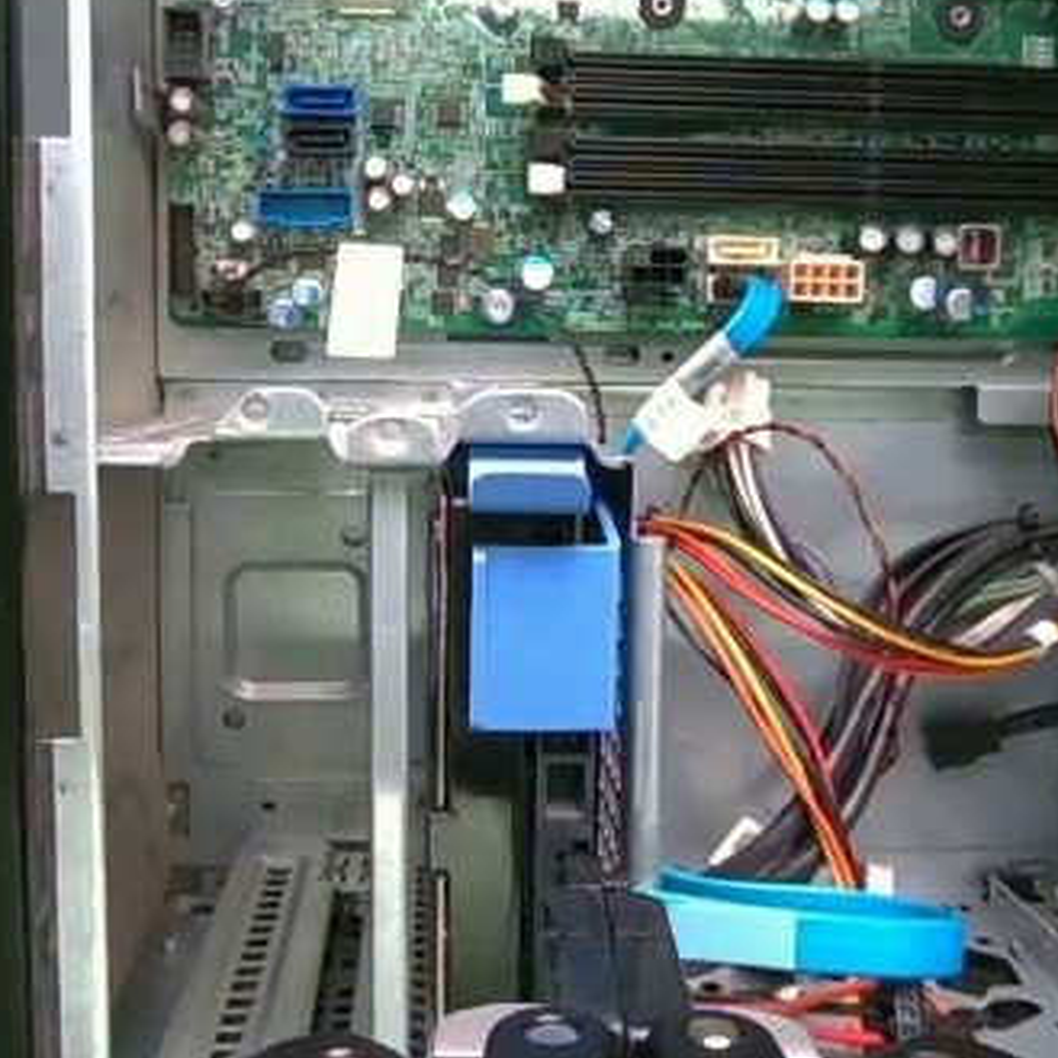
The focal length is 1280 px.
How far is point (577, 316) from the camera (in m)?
0.315
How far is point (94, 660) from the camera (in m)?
0.165
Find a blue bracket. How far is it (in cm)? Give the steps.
Location: (541, 602)
Edge pixels: (545, 451), (545, 731)
Size in pixels = 731 - 451 = 280 px
Real size ≈ 3.9 cm
Distance = focal length * real size / size in pixels = 1280 * 3.9 / 280 = 17.8 cm
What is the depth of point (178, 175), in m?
0.304
